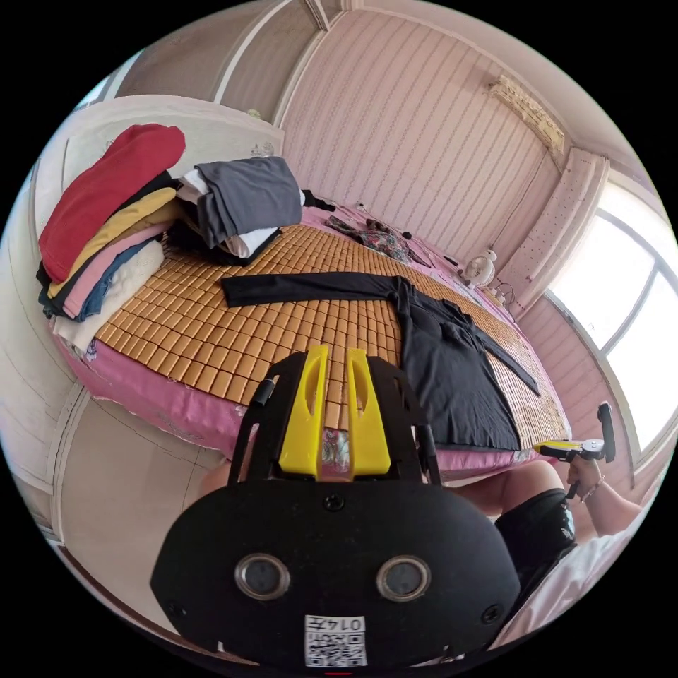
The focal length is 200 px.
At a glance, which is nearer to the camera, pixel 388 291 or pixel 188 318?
pixel 188 318

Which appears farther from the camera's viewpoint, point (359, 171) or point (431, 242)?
point (431, 242)

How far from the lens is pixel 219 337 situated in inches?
14.05

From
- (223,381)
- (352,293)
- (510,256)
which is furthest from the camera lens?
(510,256)

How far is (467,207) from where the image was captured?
1.85 metres

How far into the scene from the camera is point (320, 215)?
49.16 inches

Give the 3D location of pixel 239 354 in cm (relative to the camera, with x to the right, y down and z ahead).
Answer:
(-19.6, 1.3, 35.2)

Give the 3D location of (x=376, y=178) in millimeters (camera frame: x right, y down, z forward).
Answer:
(382, -1882, 1724)

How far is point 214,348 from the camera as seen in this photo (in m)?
0.34

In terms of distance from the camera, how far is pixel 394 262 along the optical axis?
1.04m

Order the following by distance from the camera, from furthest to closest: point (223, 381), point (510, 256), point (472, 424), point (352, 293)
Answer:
point (510, 256) → point (352, 293) → point (472, 424) → point (223, 381)

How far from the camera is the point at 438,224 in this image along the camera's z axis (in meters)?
2.07

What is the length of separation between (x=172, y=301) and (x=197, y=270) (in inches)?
5.40

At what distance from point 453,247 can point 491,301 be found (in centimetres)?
115.3

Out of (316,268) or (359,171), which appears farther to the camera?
(359,171)

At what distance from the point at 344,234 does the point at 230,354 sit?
3.356 feet

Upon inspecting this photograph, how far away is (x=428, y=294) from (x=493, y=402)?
1.918 feet

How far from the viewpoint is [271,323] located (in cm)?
42.9

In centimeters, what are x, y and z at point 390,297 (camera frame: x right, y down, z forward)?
(17.8, -17.9, 69.5)

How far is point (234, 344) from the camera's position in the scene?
14.13 inches

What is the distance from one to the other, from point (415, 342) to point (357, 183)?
7.145 feet

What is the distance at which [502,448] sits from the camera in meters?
0.43

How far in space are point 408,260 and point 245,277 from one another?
1.04 m
